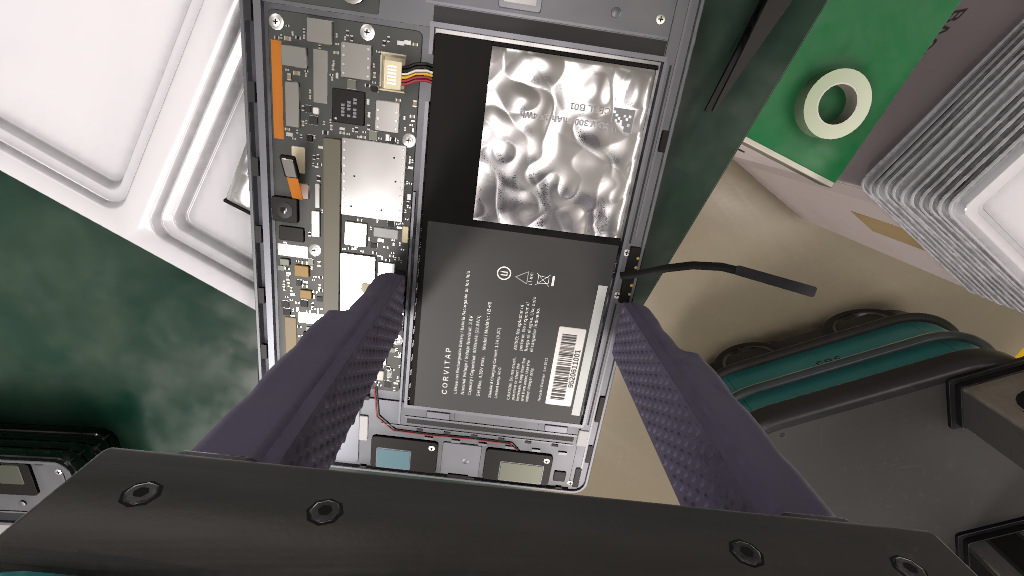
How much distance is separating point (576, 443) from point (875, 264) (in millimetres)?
1060

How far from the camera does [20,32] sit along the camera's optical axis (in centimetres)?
19.0

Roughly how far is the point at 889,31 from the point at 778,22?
42.6 centimetres

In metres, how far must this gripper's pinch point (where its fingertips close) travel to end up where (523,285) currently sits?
0.01

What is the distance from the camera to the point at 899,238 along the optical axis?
634 millimetres

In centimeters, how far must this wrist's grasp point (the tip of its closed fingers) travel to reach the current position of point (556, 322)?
2.1

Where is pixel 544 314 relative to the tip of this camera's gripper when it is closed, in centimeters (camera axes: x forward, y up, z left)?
(0.6, 0.0, -1.4)

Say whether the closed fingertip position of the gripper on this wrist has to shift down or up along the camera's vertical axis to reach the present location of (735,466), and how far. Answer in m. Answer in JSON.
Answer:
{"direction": "down", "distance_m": 0.027}

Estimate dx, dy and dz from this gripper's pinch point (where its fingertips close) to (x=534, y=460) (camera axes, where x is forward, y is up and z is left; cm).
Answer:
(3.4, -7.3, -1.1)

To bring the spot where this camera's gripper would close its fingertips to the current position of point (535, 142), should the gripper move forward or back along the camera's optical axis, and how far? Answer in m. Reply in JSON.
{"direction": "back", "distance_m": 0.019}

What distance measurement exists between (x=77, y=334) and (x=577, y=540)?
277mm

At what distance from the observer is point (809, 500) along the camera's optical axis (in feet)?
0.33

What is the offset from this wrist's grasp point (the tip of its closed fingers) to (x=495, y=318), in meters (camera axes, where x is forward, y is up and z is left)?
(0.007, -0.002, 0.007)

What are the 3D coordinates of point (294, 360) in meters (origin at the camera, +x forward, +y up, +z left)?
(0.125, -0.018, 0.054)

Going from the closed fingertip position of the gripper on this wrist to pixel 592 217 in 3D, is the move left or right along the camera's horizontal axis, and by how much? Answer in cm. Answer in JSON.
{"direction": "right", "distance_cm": 3.3}

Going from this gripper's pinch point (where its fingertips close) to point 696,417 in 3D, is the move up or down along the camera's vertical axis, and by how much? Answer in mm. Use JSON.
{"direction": "down", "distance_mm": 21}

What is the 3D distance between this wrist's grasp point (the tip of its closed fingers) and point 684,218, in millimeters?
87

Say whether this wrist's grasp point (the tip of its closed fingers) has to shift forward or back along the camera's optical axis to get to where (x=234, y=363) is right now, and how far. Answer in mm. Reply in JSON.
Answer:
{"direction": "forward", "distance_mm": 37}

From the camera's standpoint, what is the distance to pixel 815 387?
0.88m

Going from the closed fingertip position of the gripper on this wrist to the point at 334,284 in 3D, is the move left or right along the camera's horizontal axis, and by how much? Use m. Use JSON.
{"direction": "left", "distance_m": 0.074}
